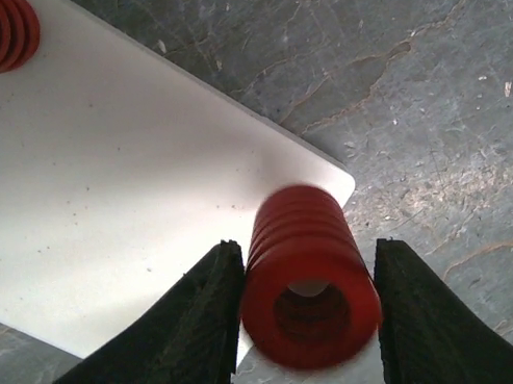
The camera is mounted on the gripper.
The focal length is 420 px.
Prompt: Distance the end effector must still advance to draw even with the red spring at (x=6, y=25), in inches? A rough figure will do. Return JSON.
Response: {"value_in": 2}

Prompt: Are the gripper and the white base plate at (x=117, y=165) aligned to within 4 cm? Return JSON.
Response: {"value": false}

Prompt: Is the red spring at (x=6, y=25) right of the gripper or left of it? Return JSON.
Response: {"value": "left"}

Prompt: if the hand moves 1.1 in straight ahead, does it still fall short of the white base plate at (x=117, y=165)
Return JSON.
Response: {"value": true}

